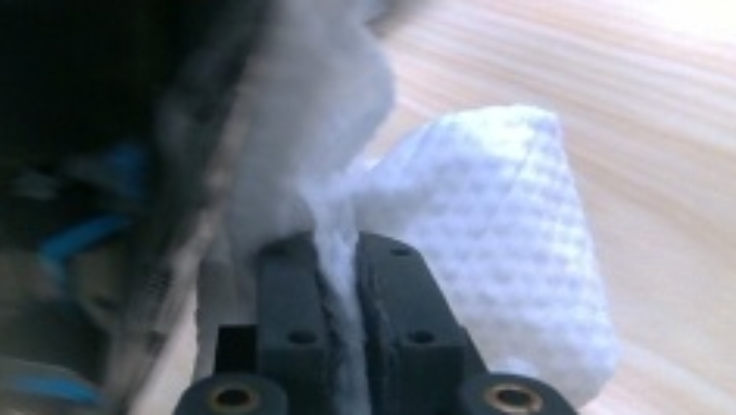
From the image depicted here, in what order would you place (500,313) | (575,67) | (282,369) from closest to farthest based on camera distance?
(282,369) → (500,313) → (575,67)

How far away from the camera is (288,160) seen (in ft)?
0.316

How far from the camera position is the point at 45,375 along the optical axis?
11.2 cm

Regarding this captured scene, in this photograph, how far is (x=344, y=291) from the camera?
9.2 cm

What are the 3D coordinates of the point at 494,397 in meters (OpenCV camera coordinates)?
(0.012, 0.019, 0.068)

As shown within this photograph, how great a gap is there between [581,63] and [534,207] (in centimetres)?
14.0

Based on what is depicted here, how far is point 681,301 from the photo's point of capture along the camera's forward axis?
0.162m

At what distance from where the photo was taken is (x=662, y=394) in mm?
148

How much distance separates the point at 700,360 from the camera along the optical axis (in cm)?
15.1

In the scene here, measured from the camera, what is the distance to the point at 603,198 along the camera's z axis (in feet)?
0.615

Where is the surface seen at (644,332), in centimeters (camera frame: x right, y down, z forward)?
(6.1, 2.8, 15.9)

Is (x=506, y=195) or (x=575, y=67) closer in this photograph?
(x=506, y=195)

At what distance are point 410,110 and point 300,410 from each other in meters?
0.171

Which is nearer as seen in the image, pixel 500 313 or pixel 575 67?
pixel 500 313

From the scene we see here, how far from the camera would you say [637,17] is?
0.234m

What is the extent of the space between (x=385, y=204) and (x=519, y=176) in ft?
0.064

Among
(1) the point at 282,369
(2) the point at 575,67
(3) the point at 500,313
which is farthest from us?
(2) the point at 575,67

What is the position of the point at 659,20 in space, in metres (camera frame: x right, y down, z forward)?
(0.090, -0.058, 0.230)

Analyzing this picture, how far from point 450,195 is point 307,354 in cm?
3.8

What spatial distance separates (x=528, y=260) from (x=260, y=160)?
0.041 metres

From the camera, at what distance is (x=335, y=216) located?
0.330 feet
